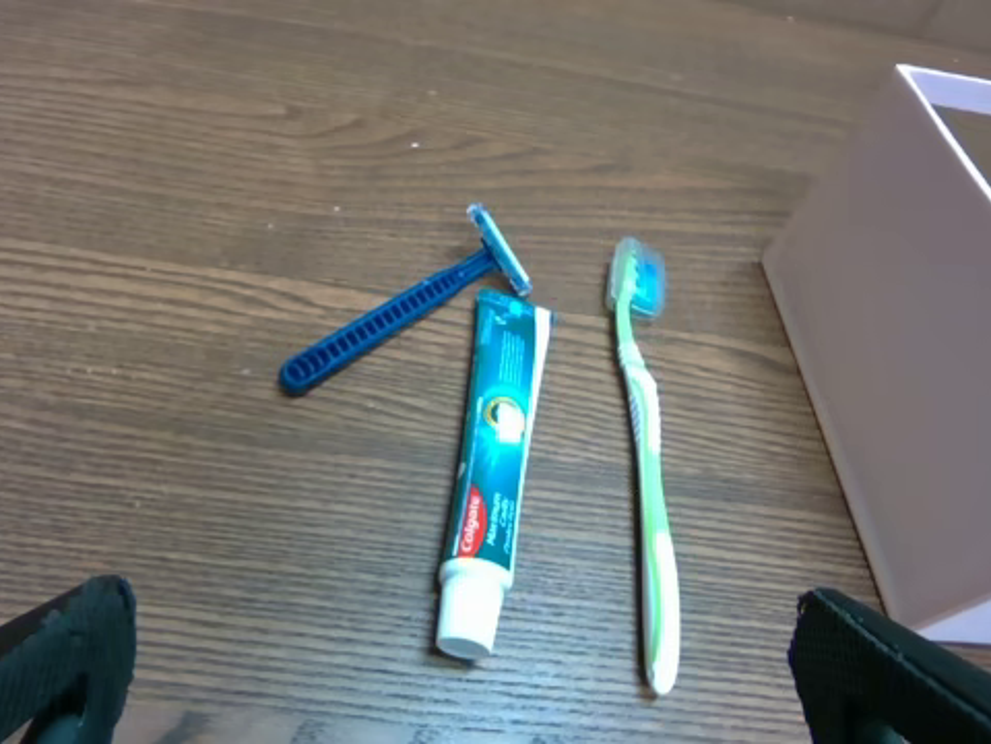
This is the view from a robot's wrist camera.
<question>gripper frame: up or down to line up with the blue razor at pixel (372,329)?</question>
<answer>down</answer>
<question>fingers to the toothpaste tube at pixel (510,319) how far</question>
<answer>0.180 m</answer>
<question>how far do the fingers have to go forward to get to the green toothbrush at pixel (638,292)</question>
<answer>0.213 m</answer>
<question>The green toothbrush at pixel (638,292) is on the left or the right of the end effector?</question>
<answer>right</answer>
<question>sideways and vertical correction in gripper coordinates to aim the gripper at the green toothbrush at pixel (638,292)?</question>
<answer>right by 0.074 m, then down by 0.025 m</answer>
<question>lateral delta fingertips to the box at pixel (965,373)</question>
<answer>right by 0.155 m</answer>
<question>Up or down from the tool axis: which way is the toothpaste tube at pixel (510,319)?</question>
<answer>down</answer>
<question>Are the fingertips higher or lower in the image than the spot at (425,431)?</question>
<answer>lower</answer>
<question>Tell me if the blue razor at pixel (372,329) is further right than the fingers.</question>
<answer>no</answer>
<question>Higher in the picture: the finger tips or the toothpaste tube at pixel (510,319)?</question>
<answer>the toothpaste tube at pixel (510,319)</answer>
